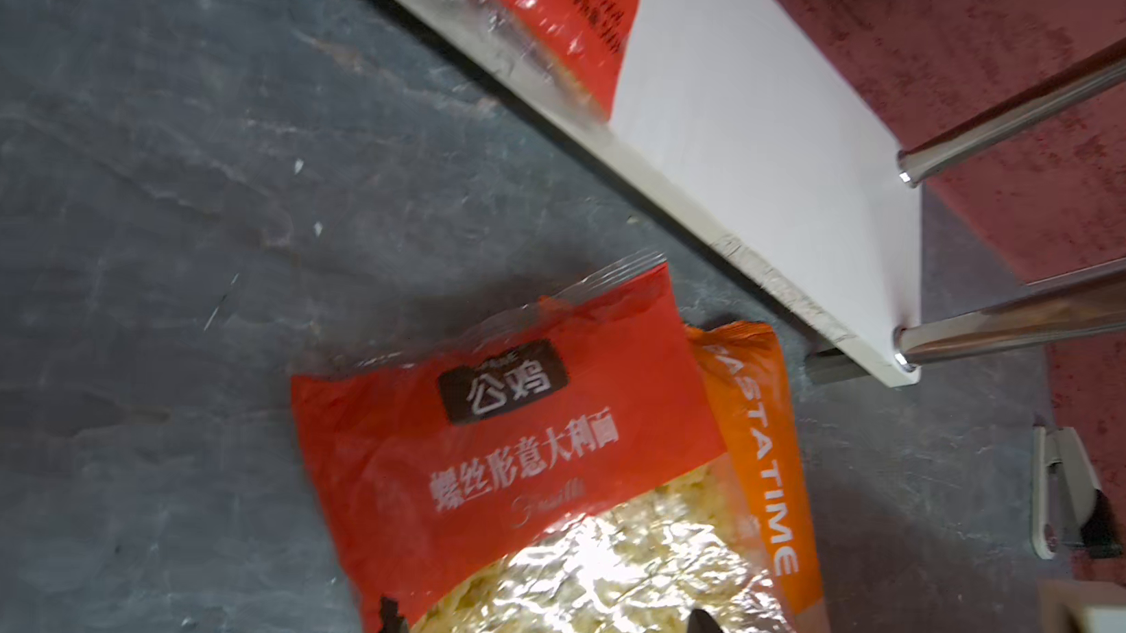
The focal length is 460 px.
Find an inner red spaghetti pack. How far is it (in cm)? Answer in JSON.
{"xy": [523, 475], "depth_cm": 17.6}
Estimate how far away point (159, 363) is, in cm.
17.7
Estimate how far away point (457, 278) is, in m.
0.242
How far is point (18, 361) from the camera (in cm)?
15.8
